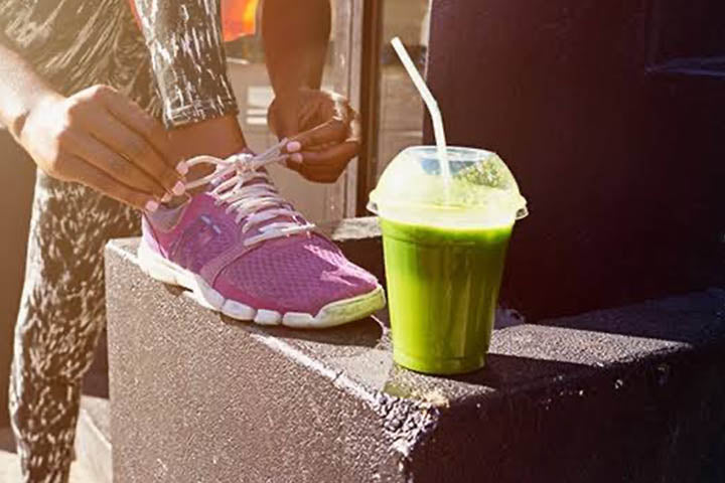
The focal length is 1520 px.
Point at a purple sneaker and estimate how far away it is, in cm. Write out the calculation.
Pixel: (255, 252)
Opposite edges: (160, 207), (376, 310)
Size in pixels = √((376 - 160)² + (310 - 207)²) = 239 px
Actual size ≈ 18.2 cm
Distance from the camera = focal length · actual size / size in pixels = 1520 · 18.2 / 239 = 115.7 cm
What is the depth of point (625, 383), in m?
1.061
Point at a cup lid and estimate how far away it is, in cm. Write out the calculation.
Pixel: (464, 196)
Opposite edges: (378, 186), (525, 200)
Size in pixels = √((525 - 378)² + (200 - 186)²) = 148 px
Actual size ≈ 9.4 cm
Distance from the camera = focal length · actual size / size in pixels = 1520 · 9.4 / 148 = 96.5 cm
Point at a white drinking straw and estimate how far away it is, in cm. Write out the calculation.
Pixel: (431, 110)
Opposite edges: (399, 37), (447, 198)
Size in pixels = √((447 - 399)² + (198 - 37)²) = 168 px
Actual size ≈ 10.7 cm
Distance from the camera = focal length · actual size / size in pixels = 1520 · 10.7 / 168 = 96.8 cm
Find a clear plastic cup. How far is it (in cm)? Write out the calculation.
Pixel: (444, 253)
Opposite edges: (438, 373), (450, 148)
Size in pixels = √((450 - 438)² + (373 - 148)²) = 225 px
Actual size ≈ 14.5 cm
Distance from the camera = focal length · actual size / size in pixels = 1520 · 14.5 / 225 = 98.0 cm
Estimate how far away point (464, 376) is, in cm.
101.7
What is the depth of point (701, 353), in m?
1.108
